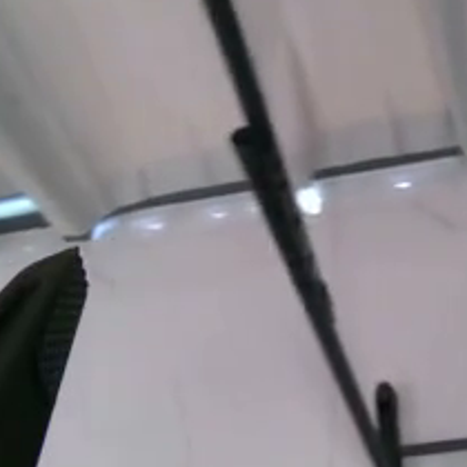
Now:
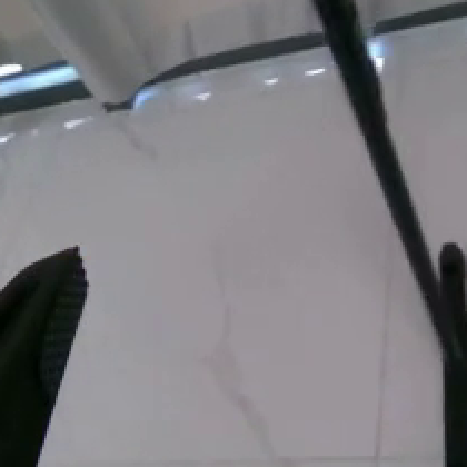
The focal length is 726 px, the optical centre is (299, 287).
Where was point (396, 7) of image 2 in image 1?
[331, 159]
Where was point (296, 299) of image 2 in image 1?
[250, 429]
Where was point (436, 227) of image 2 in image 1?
[372, 364]
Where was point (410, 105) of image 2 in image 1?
[345, 247]
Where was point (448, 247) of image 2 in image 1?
[381, 386]
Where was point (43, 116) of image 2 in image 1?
[3, 243]
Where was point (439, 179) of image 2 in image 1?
[372, 317]
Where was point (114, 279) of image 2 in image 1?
[79, 407]
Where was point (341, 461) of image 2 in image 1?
out of view
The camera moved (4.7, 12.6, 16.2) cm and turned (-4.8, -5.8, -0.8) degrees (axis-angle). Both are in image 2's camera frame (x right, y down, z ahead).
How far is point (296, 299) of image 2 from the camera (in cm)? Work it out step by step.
Match in image 1: (250, 429)
Lens distortion: small
Without the rotation = (250, 429) rotated by (4.8, 5.8, 0.8) degrees = (322, 366)
Parallax in y = 366 − 299 = 67 px
Pixels from centre = 366 − 287 = 79 px
Depth = (focal length × move down − pixels from centre × move ahead) ÷ parallax = (726 × 12.6 − 79 × 16.2) ÷ 67 = (9147.6 − 1279.8) ÷ 67 = 7867.8 ÷ 67 = 117.4 cm
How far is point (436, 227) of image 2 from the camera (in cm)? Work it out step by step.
Match in image 1: (372, 364)
Lens distortion: small
Without the rotation = (372, 364) rotated by (4.8, 5.8, 0.8) degrees = (446, 305)
Parallax in y = 305 − 227 = 78 px
Pixels from centre = 305 − 287 = 18 px
Depth = (focal length × move down − pixels from centre × move ahead) ÷ parallax = (726 × 12.6 − 18 × 16.2) ÷ 78 = (9147.6 − 291.6) ÷ 78 = 8856 ÷ 78 = 113.5 cm
